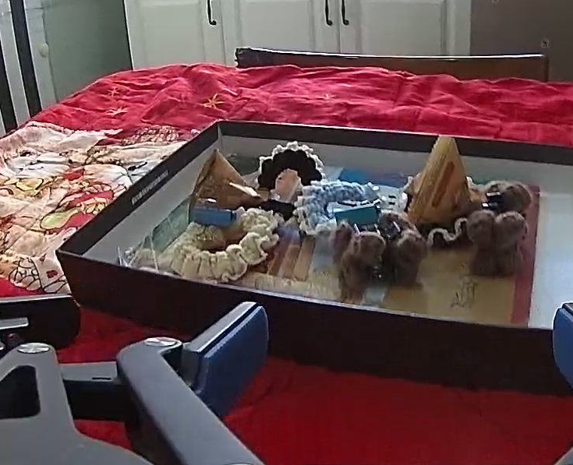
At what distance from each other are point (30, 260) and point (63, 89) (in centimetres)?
197.6

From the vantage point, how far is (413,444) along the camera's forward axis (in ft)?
0.807

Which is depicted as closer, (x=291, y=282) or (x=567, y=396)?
(x=567, y=396)

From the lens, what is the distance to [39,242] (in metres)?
0.431

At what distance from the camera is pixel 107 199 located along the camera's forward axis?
1.565ft

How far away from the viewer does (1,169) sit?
0.559 metres

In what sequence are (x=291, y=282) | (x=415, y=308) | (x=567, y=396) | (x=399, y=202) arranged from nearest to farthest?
(x=567, y=396), (x=415, y=308), (x=291, y=282), (x=399, y=202)

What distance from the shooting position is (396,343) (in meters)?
0.268

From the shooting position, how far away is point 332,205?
38.6 centimetres

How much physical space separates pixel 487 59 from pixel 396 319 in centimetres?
56.2

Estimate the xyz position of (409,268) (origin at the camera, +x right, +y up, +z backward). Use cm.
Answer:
(7.0, -2.1, -32.8)

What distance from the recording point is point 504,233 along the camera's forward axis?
0.309 meters

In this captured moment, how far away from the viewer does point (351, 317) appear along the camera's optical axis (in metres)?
0.270

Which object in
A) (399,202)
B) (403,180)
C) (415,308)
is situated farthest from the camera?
(403,180)

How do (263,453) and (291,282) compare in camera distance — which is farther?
(291,282)

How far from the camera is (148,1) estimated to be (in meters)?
2.086

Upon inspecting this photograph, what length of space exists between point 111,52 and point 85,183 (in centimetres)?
201.0

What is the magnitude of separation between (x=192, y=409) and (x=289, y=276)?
0.919ft

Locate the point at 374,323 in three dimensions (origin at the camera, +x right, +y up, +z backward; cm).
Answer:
(4.0, -4.3, -26.6)

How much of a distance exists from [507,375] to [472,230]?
0.318 feet

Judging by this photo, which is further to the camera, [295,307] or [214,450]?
[295,307]

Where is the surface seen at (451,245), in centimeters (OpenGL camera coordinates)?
(10.5, -0.9, -36.2)

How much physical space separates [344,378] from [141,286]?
12.3cm
